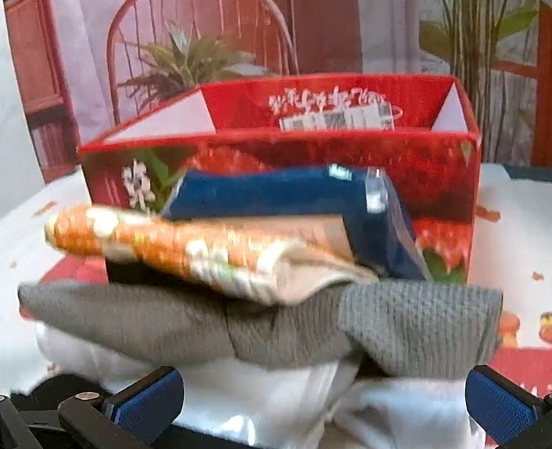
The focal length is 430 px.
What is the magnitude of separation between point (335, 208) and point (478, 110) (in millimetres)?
535

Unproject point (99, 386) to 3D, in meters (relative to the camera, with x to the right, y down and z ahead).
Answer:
(-0.117, 0.101, 0.251)

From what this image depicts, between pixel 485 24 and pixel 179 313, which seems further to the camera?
pixel 485 24

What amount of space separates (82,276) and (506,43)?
66.3 centimetres

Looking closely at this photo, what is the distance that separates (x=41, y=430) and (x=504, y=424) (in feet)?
0.370

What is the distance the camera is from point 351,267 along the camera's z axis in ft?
0.764

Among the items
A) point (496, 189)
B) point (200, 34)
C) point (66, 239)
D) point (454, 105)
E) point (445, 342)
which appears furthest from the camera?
point (200, 34)

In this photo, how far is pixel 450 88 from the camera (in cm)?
42.9

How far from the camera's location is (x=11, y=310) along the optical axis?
1.237 ft

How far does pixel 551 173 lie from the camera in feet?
1.629

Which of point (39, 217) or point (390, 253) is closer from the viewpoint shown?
point (390, 253)

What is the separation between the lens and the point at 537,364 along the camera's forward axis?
229 millimetres

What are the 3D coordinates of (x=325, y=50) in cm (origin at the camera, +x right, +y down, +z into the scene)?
(7.8, -29.4, 68.9)

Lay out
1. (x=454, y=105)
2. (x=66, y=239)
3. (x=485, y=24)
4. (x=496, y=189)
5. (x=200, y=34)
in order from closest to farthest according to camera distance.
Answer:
(x=66, y=239)
(x=454, y=105)
(x=496, y=189)
(x=485, y=24)
(x=200, y=34)

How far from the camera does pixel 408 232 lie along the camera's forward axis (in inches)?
10.27

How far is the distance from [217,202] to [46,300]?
12.4cm

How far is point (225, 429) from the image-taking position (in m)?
0.219

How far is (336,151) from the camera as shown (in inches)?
10.50

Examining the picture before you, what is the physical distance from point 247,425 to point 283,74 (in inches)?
25.21

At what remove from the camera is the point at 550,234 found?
1.190 ft

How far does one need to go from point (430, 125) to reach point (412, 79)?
0.056 m

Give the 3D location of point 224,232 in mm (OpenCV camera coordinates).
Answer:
(-23, 3, 191)

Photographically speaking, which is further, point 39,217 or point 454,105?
point 39,217
